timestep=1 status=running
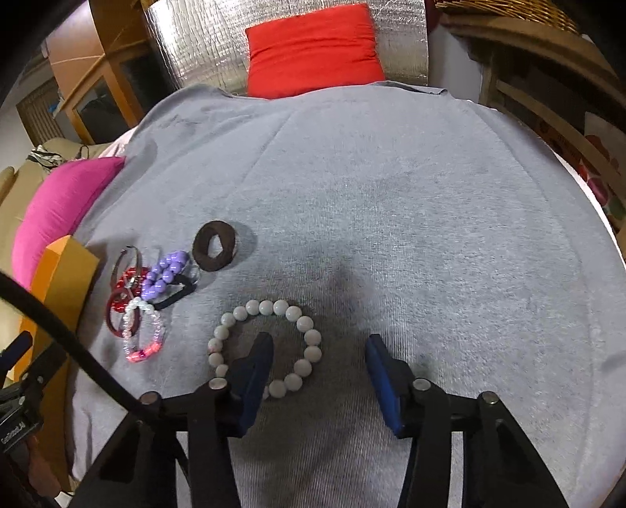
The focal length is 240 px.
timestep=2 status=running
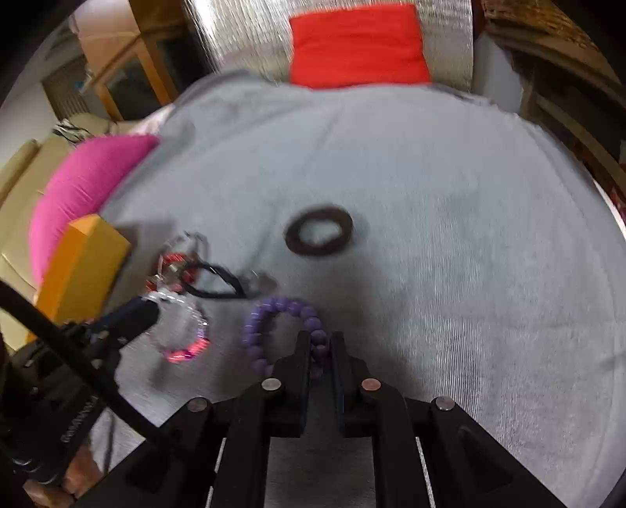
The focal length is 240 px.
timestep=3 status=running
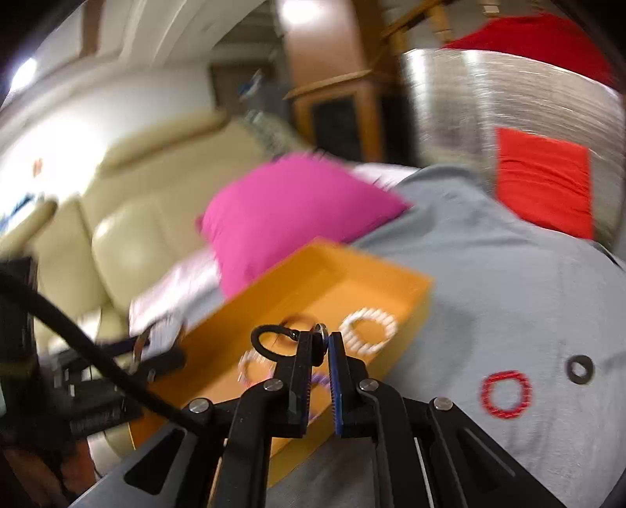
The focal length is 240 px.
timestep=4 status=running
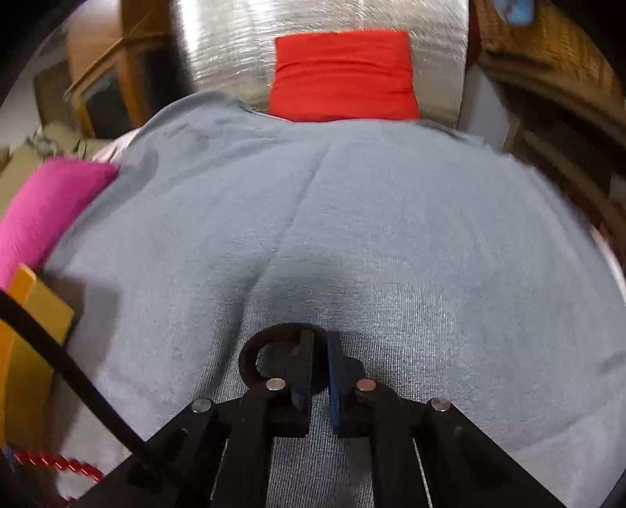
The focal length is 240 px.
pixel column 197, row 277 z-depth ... 16.7 centimetres
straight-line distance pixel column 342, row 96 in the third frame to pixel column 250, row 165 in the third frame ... 47.9 centimetres
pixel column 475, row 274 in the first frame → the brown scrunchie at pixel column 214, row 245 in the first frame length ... 20.5 centimetres
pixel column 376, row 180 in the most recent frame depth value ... 23.7 centimetres
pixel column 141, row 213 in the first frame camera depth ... 27.1 centimetres
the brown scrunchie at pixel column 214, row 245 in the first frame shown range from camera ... 19.2 centimetres
